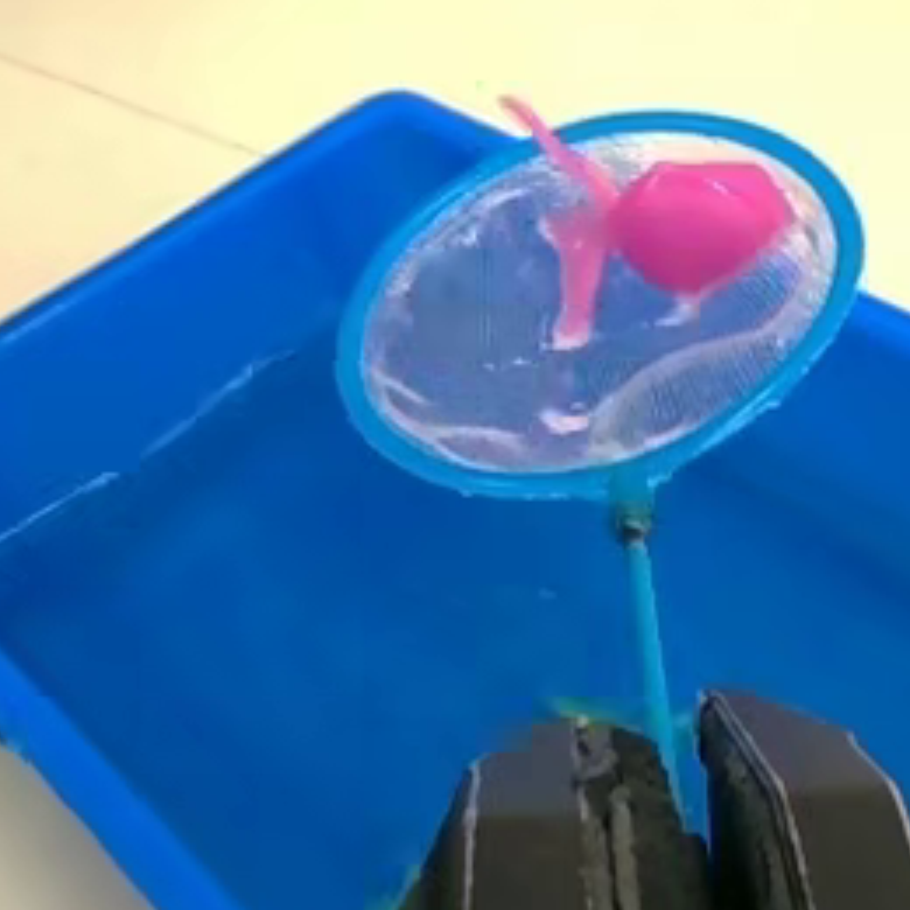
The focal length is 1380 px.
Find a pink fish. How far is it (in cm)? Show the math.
Position in the image: (691, 222)
Opposite edges: (547, 220), (766, 173)
Size in pixels = sqrt((766 - 547)**2 + (220 - 173)**2) = 224 px
Real size ~ 3.0 cm
Distance = focal length * real size / size in pixels = 1380 * 3.0 / 224 = 18.5 cm
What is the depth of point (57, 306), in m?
0.34
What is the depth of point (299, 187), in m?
0.37
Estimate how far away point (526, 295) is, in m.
0.19
